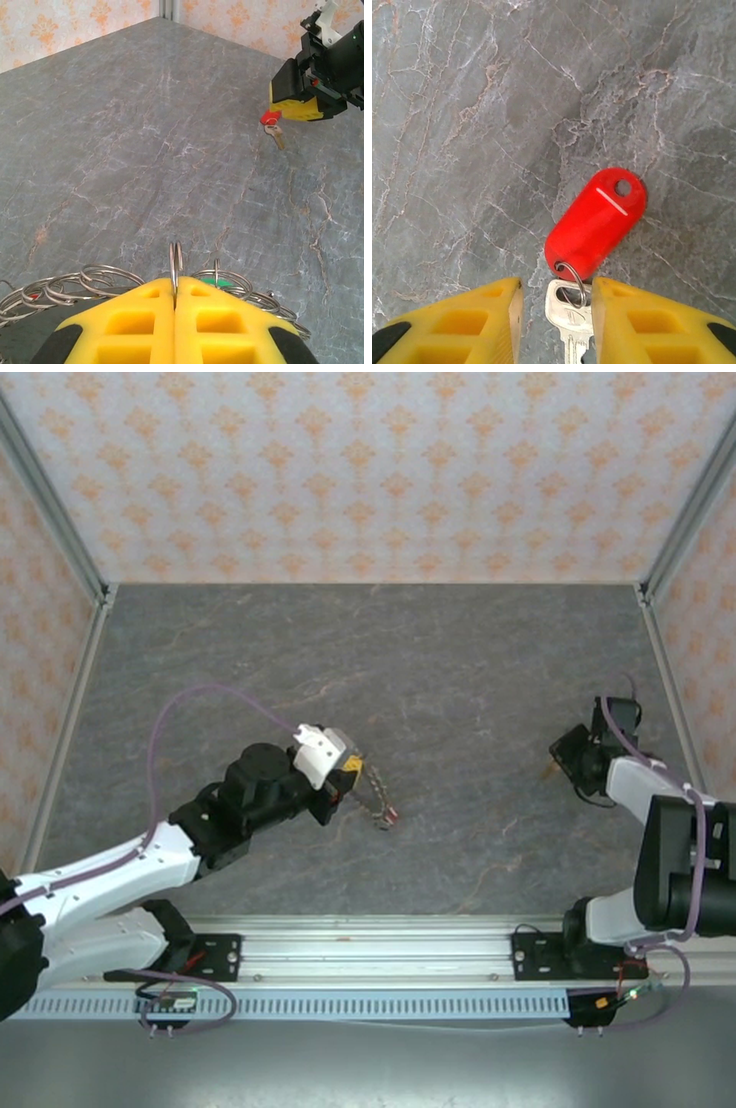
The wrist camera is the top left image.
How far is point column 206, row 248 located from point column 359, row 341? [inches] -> 5.8 inches
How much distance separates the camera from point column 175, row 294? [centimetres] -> 7.9 centimetres
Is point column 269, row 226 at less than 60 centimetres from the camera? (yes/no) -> yes
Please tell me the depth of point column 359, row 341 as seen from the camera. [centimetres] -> 24.9 centimetres
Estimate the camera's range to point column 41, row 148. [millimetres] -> 384 millimetres
